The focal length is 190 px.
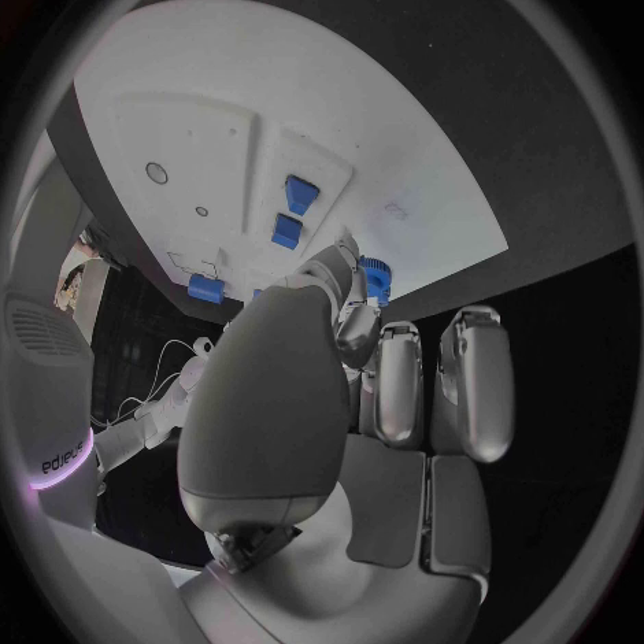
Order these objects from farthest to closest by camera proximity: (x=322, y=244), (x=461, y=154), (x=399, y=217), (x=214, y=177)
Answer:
(x=322, y=244)
(x=399, y=217)
(x=214, y=177)
(x=461, y=154)

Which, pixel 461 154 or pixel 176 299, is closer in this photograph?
pixel 461 154

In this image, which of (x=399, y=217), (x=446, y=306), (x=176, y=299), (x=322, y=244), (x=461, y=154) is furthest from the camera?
(x=176, y=299)

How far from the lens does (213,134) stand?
80mm

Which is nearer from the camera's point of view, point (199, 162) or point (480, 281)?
point (199, 162)

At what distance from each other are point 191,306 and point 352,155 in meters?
0.566

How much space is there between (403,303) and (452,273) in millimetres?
99

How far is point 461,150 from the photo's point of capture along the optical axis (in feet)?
0.255

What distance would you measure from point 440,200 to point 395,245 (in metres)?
0.060

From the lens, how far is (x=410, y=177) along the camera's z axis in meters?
0.104

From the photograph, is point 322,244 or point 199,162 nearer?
point 199,162

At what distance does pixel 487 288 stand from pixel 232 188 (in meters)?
0.316

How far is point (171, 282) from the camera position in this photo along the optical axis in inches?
13.01

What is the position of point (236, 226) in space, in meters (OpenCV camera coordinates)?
(-0.082, -0.073, 0.157)

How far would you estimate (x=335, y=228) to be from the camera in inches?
6.24

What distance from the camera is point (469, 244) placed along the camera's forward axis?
14.0 cm

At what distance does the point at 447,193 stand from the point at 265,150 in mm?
132

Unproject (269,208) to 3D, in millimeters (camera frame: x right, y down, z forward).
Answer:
(-43, -73, 135)

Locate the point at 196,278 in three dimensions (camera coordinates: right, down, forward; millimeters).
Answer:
(-201, -56, 253)

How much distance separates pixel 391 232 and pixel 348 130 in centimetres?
8.6

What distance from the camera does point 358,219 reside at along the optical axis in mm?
147

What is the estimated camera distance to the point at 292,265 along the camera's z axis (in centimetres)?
22.0

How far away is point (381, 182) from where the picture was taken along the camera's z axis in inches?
4.43
